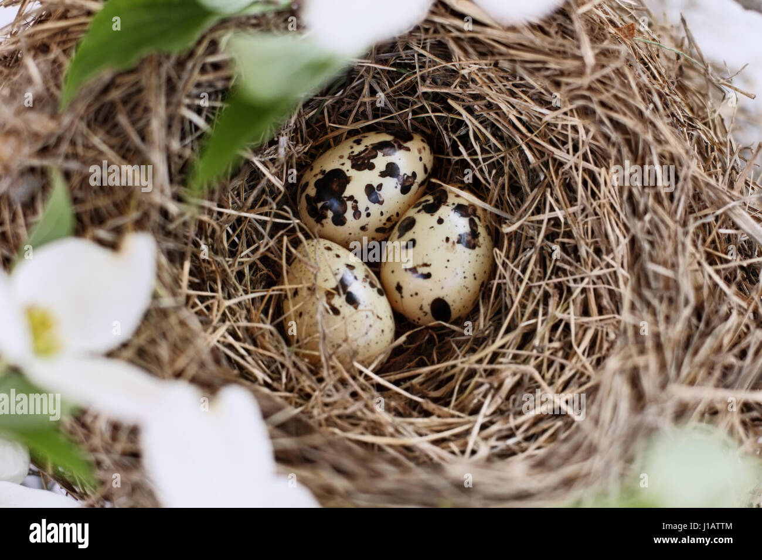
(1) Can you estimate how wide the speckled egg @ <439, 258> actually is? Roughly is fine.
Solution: 26 millimetres.
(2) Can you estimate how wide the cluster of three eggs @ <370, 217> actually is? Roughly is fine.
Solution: 49 millimetres.
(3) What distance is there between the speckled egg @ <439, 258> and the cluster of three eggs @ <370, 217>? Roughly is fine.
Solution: 22 millimetres.
